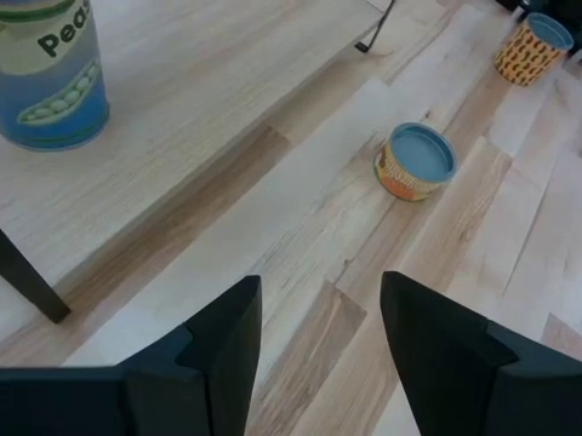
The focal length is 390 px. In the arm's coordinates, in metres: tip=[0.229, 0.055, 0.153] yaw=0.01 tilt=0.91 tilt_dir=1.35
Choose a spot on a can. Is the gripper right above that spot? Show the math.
Can: pixel (26, 40)
Where the gripper would land: (224, 380)
Error right in the image ≈ -0.120 m
Error up in the image ≈ 0.120 m
Image right, in the arm's axes = (cos(yaw), sin(yaw)) = (cos(0.01), sin(0.01)) = (1.000, 0.010)
Image up, in the arm's axes = (-sin(yaw), cos(yaw)) = (-0.010, 1.000)
Move = error right × image right + error up × image up = -0.120 × (1.000, 0.010) + 0.120 × (-0.010, 1.000) = (-0.121, 0.119) m
Goal = tip + move = (0.229, 0.055) + (-0.121, 0.119) = (0.108, 0.174) m
Distance to move = √((-0.121)² + 0.119²) = 0.170 m
Lined up (within 0.02 m)? 0.170 ≥ 0.02, so no
